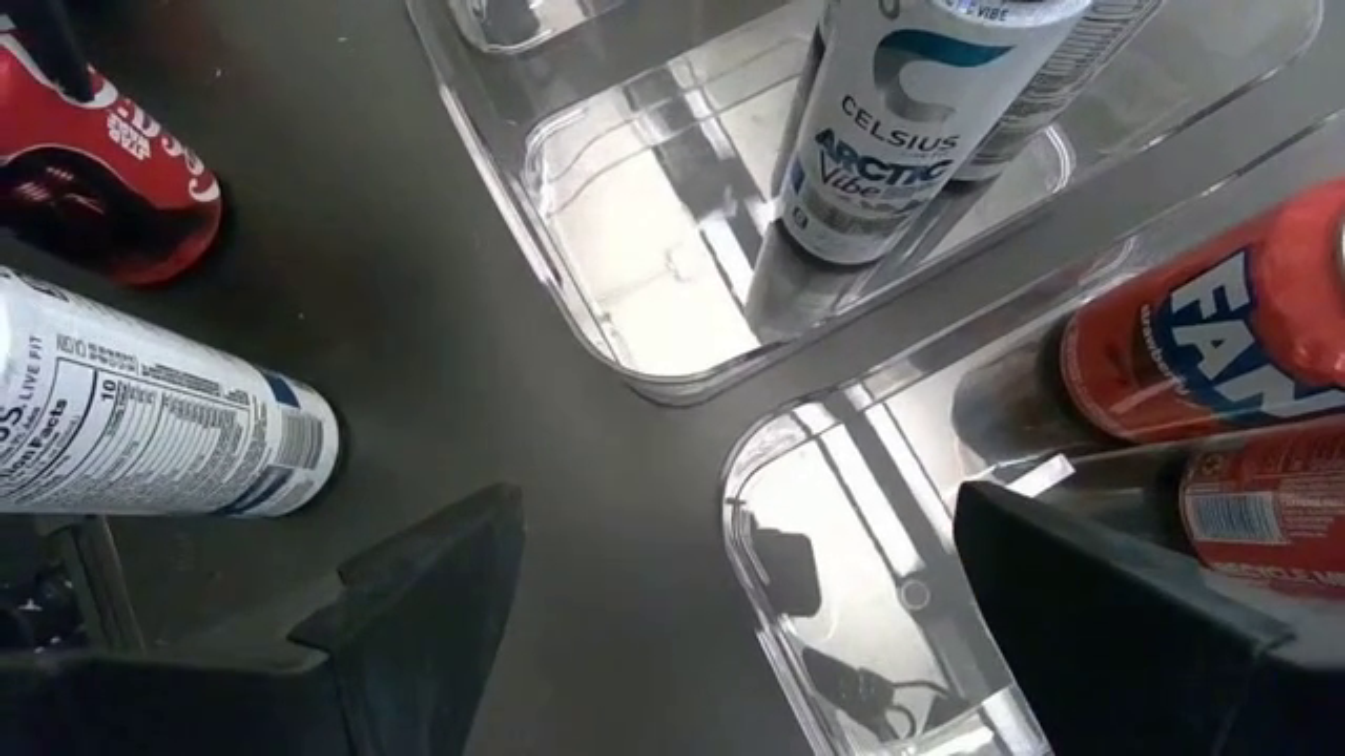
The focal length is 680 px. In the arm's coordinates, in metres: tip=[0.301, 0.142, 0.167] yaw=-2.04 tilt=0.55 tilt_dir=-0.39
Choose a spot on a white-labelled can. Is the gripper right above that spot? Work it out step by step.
White-labelled can: pixel (152, 429)
Going straight down, the gripper lands at: (722, 506)
Offset right in the picture ~ -0.152 m
Offset up in the picture ~ 0.018 m
Picture right, in the arm's axes = (cos(yaw), sin(yaw)) = (cos(-2.04), sin(-2.04)) = (-0.452, -0.892)
Picture up, in the arm's axes = (-sin(yaw), cos(yaw)) = (0.892, -0.452)
Move = offset right * picture right + offset up * picture up = -0.152 * (-0.452, -0.892) + 0.018 * (0.892, -0.452) = (0.085, 0.127) m
Goal = tip + move = (0.301, 0.142) + (0.085, 0.127) = (0.386, 0.269) m
Length of the move = sqrt(0.085**2 + 0.127**2) = 0.153 m
Lined up (within 0.02 m)? 0.153 >= 0.02, so no
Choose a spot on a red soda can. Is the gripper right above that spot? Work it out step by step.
Red soda can: pixel (110, 192)
Going straight down, the gripper lands at: (722, 506)
Offset right in the picture ~ -0.219 m
Offset up in the picture ~ 0.109 m
Picture right, in the arm's axes = (cos(yaw), sin(yaw)) = (cos(-2.04), sin(-2.04)) = (-0.452, -0.892)
Picture up, in the arm's axes = (-sin(yaw), cos(yaw)) = (0.892, -0.452)
Move = offset right * picture right + offset up * picture up = -0.219 * (-0.452, -0.892) + 0.109 * (0.892, -0.452) = (0.196, 0.146) m
Goal = tip + move = (0.301, 0.142) + (0.196, 0.146) = (0.497, 0.288) m
Length of the move = sqrt(0.196**2 + 0.146**2) = 0.244 m
Lined up (within 0.02 m)? 0.244 >= 0.02, so no
